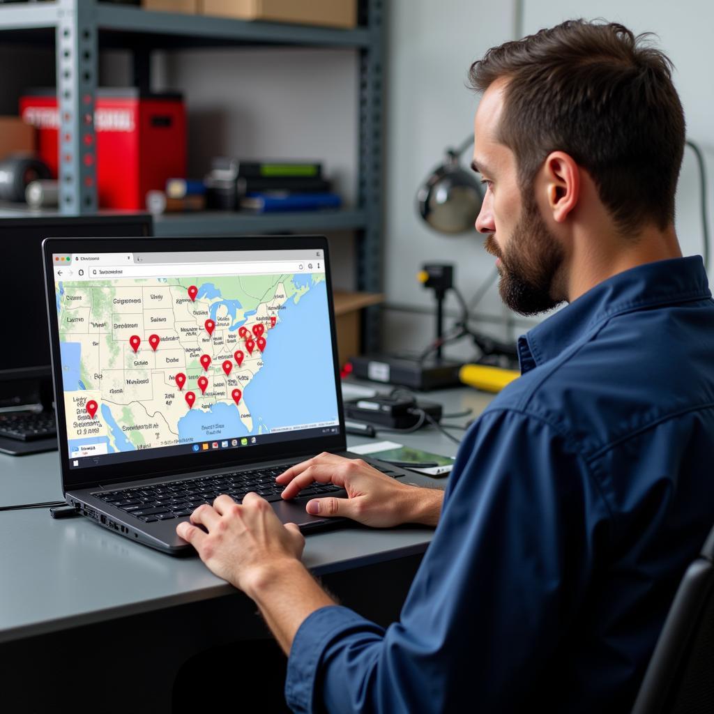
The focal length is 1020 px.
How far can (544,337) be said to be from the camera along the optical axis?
0.97 metres

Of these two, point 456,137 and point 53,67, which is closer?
point 456,137

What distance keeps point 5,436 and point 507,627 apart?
1028mm

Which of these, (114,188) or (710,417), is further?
(114,188)

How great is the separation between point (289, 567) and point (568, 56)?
0.55 m

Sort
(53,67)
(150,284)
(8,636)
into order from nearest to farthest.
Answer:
(8,636)
(150,284)
(53,67)

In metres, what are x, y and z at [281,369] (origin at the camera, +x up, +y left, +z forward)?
(-0.02, 0.10, 1.36)

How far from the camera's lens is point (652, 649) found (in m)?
0.80

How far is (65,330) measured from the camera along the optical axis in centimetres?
122

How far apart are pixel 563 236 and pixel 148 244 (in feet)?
1.89

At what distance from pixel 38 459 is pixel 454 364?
2.86 ft

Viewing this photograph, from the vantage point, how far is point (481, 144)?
3.31 ft

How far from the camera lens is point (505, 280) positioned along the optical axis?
1031 millimetres

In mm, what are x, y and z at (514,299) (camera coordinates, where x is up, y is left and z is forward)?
(59, -162, 1047)

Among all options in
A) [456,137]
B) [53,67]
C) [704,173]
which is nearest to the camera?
[704,173]

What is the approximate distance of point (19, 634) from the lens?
35.2 inches

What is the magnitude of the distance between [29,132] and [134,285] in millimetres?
1538

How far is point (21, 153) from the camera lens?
2490mm

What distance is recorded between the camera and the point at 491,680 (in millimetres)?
781

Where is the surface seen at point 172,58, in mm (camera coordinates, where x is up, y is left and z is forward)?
(870, 538, 2977)

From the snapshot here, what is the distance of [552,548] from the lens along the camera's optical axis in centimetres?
77

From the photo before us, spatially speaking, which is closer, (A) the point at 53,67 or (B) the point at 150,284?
(B) the point at 150,284

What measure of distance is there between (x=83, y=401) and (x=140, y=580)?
11.3 inches
